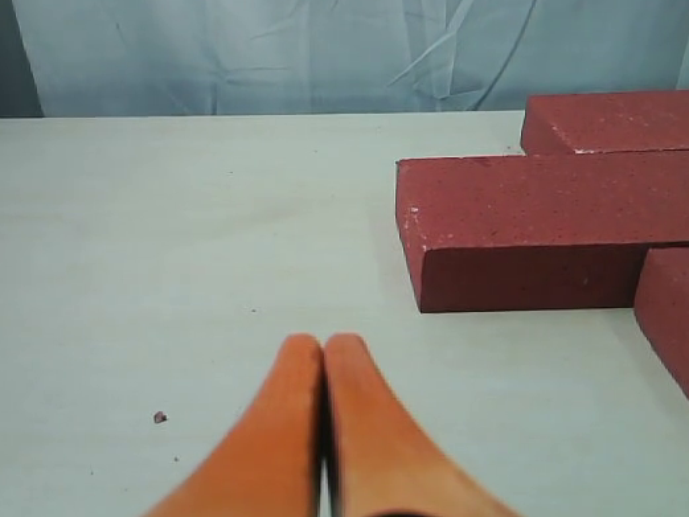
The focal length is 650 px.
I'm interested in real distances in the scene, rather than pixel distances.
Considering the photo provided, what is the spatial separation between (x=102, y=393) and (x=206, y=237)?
157 mm

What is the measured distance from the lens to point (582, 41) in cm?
68.5

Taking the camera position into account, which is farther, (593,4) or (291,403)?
(593,4)

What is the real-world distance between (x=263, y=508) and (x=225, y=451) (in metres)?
0.01

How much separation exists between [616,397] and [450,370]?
0.283 feet

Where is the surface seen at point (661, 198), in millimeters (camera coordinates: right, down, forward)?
(205, -39, 433)

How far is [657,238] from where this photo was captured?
394 mm

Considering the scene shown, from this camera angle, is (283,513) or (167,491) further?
(167,491)

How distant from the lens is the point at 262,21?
663 millimetres

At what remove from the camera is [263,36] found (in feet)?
2.20

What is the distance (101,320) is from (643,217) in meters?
0.34

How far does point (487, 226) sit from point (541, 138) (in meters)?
0.19

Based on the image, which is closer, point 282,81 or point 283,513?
point 283,513

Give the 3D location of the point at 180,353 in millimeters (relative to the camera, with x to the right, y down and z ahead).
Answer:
(-96, 56, 384)

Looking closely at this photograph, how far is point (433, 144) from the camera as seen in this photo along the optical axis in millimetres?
615

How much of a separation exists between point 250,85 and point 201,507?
0.67 metres

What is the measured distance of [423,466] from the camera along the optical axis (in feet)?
0.25

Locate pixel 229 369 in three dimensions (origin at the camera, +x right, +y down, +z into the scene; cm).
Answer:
(-6.5, 6.3, 37.3)

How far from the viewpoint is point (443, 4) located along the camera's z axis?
659 mm

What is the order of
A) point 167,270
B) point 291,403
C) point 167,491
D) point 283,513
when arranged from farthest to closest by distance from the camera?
point 167,270 → point 167,491 → point 291,403 → point 283,513

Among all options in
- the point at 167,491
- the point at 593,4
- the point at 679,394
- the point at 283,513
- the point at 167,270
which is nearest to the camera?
the point at 283,513

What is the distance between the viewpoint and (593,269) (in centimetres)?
40.2

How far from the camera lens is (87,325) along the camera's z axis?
1.324ft
